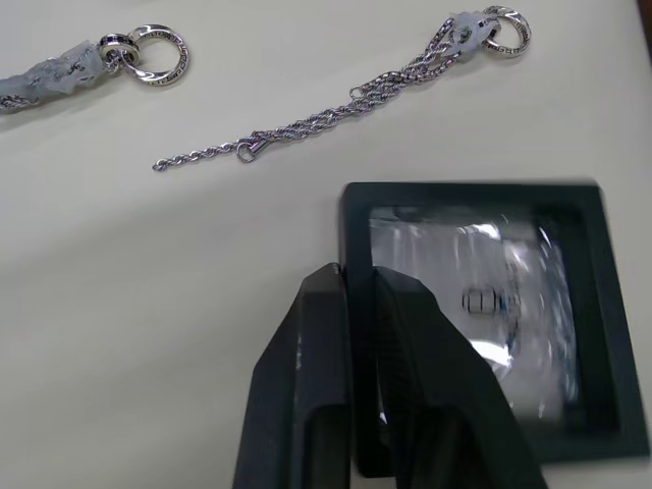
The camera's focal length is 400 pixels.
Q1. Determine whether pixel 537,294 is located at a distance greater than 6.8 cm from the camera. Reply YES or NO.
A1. YES

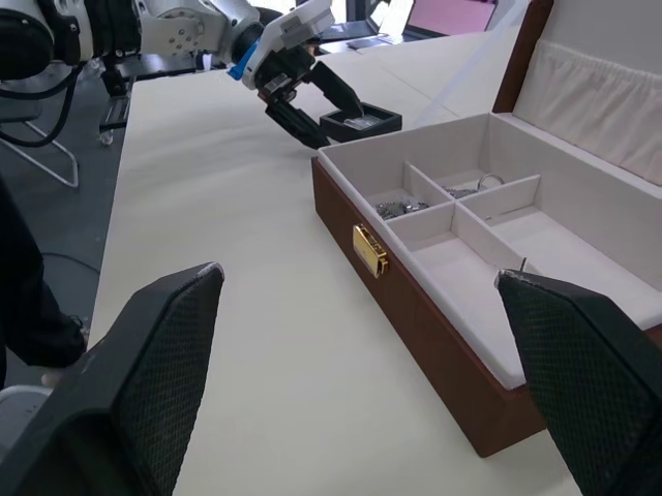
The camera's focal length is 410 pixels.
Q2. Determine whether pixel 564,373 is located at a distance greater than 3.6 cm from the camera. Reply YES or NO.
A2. YES

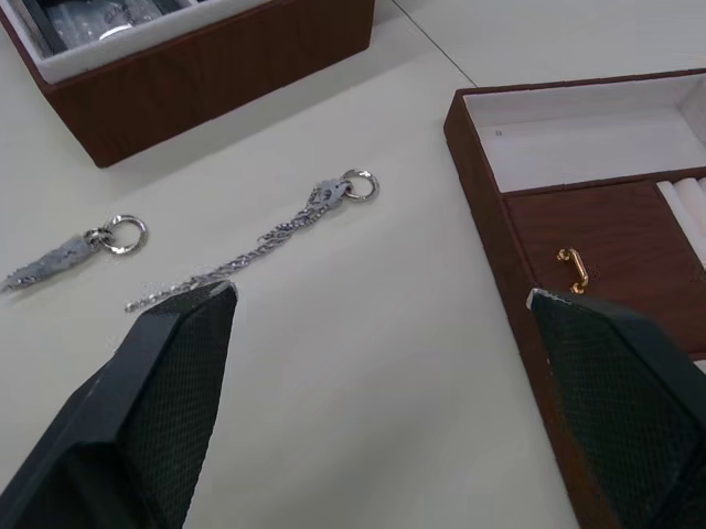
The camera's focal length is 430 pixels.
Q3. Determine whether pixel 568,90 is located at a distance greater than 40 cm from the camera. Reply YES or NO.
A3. NO

